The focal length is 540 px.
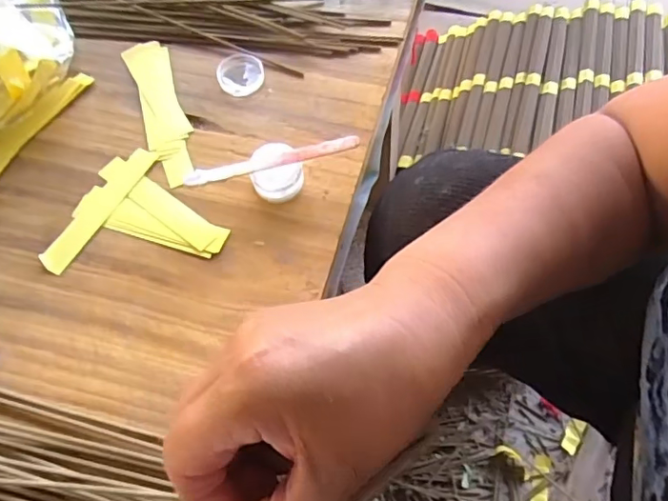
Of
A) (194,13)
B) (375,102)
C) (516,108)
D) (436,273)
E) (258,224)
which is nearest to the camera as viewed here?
(436,273)

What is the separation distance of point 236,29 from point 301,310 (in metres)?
0.34

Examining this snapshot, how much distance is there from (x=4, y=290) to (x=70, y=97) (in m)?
0.17

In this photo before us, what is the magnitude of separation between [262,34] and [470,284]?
0.34 m

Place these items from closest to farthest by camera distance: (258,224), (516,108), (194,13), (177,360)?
1. (177,360)
2. (258,224)
3. (194,13)
4. (516,108)

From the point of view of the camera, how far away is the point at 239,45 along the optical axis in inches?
17.95

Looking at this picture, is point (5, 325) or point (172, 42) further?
point (172, 42)

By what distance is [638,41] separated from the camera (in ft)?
2.51

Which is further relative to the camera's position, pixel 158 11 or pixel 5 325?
pixel 158 11

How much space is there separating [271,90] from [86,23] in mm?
189

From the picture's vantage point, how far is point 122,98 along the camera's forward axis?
0.44 meters

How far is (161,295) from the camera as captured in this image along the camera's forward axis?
0.36 metres

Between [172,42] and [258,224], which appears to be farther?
[172,42]

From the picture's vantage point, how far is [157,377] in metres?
0.34

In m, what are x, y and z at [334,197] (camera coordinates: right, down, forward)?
(0.001, -0.038, 0.389)

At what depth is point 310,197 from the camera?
392 mm

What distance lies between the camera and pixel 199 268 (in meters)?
0.37

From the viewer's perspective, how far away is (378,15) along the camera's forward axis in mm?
465

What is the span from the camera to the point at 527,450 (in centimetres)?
69.7

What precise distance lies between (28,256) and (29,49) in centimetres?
18.4

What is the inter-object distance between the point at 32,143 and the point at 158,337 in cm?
20.3

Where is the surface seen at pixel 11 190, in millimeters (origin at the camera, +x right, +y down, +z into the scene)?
(-241, -45, 409)

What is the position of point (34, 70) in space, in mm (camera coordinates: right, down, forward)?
(-233, -140, 426)
